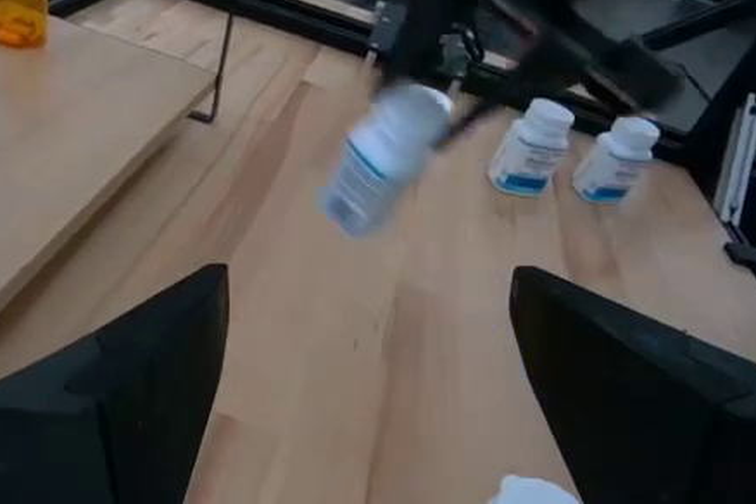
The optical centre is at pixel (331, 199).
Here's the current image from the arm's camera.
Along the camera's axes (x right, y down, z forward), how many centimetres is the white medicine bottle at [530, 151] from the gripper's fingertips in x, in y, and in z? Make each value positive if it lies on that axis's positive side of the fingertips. [16.8, -6.2, 38.6]
